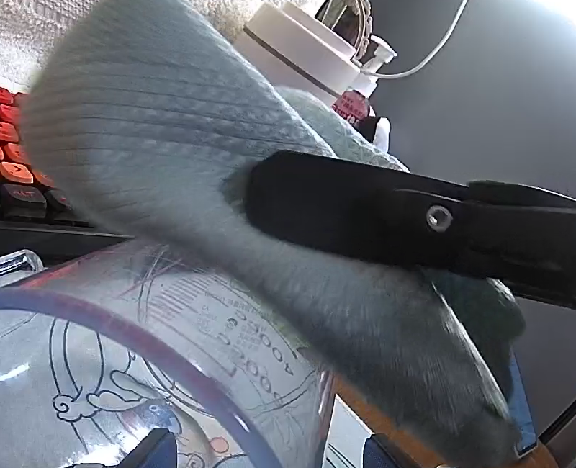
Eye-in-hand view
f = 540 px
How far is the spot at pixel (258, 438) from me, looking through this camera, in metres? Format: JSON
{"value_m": 0.098}
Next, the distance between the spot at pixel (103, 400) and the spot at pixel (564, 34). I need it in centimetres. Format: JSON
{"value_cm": 54.1}
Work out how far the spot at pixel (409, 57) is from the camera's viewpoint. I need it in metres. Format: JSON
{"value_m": 0.575}
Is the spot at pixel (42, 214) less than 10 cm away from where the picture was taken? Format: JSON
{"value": false}
